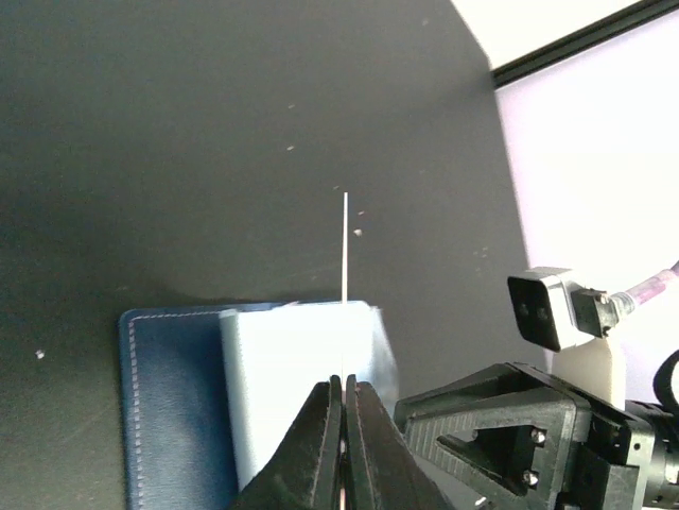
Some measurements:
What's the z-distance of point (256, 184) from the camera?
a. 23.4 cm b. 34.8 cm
a.
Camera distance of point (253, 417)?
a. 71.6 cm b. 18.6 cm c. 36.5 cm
b.
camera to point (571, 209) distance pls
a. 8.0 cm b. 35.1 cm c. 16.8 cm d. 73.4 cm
d.
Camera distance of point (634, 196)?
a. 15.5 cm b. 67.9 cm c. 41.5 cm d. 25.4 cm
b.
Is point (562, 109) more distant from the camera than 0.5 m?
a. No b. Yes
b.
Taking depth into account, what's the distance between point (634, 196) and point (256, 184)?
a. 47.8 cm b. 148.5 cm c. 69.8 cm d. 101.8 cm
c.
